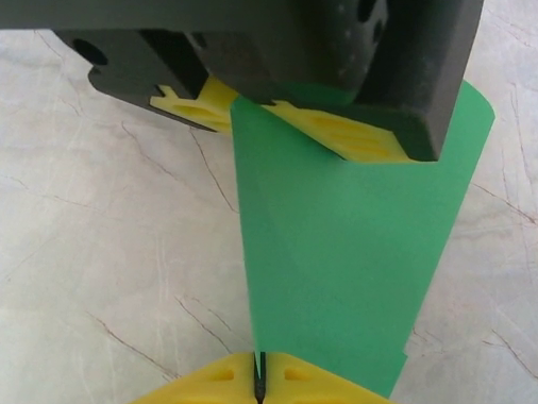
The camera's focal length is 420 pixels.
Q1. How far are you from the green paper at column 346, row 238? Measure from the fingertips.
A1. roughly 51 millimeters

